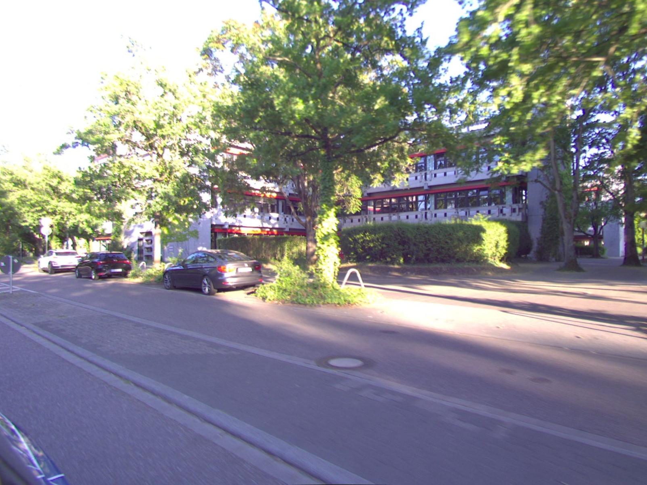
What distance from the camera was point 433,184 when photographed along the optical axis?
140 ft

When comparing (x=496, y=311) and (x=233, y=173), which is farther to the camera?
(x=233, y=173)

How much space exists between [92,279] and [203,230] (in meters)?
20.2

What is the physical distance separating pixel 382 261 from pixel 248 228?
90.2ft

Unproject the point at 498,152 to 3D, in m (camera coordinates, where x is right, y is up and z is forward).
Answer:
(9.52, 4.76, 21.40)

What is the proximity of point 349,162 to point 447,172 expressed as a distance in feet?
103

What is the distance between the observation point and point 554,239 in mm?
35382

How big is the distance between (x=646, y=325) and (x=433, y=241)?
12.0 meters

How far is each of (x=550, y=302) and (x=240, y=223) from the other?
36978 mm

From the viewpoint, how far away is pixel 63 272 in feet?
90.3

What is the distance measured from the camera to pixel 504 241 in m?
20.4

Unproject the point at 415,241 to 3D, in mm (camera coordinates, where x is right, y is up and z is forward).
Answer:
(4510, 63, 19469)

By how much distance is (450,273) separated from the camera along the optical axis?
18.8 m

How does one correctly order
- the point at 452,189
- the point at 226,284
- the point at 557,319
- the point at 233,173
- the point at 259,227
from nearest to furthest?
the point at 557,319
the point at 226,284
the point at 233,173
the point at 452,189
the point at 259,227

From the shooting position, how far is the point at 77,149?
1585cm

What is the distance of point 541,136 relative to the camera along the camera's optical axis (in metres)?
6.71

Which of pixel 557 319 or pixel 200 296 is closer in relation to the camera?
pixel 557 319

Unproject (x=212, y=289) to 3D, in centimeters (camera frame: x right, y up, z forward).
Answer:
(-364, -152, 1347)

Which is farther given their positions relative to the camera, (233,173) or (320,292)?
(233,173)

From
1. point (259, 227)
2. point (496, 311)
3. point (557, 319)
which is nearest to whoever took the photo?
point (557, 319)

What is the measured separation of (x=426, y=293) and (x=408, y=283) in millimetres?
3649

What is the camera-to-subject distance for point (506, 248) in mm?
20541

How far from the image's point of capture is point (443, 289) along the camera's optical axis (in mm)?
14084
